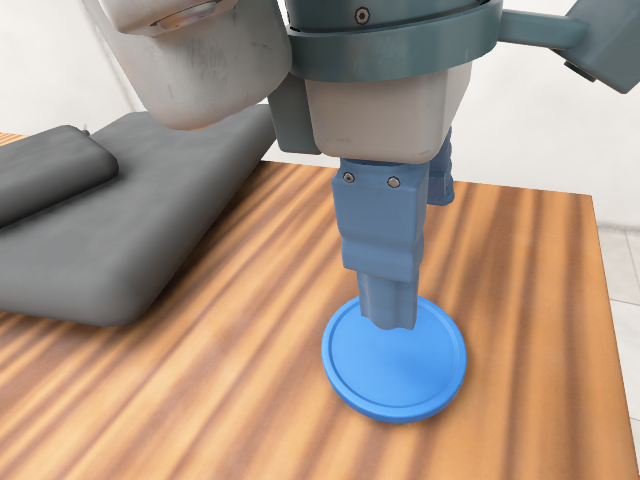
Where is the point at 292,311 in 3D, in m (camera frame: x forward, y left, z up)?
(0.269, 0.022, -0.057)

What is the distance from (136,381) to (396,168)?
0.770 feet

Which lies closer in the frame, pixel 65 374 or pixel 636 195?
pixel 65 374

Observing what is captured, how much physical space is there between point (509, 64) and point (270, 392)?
4.427ft

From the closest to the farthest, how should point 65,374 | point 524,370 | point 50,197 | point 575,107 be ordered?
point 524,370, point 65,374, point 50,197, point 575,107

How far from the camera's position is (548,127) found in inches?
48.03

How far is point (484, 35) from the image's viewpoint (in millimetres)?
93

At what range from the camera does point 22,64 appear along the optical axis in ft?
5.286

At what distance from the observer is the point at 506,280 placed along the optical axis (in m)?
0.263

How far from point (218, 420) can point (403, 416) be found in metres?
0.113

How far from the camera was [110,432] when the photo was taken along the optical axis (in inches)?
8.47

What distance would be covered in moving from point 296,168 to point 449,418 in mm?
343

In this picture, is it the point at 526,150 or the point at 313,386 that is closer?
the point at 313,386

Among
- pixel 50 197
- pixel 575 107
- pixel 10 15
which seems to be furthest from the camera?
pixel 10 15

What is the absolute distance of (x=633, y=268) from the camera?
3.876ft

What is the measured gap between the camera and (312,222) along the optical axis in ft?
1.166

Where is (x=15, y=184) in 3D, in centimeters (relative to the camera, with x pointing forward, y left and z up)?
(31.8, 28.7, 5.2)

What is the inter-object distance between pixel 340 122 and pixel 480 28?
4.7 cm

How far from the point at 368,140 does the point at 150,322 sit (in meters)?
0.250

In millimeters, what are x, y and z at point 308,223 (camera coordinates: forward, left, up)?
(355, 12, 17)

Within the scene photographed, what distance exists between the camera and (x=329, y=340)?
0.234 meters

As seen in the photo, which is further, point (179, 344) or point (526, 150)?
point (526, 150)

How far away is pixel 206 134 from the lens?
0.442 m
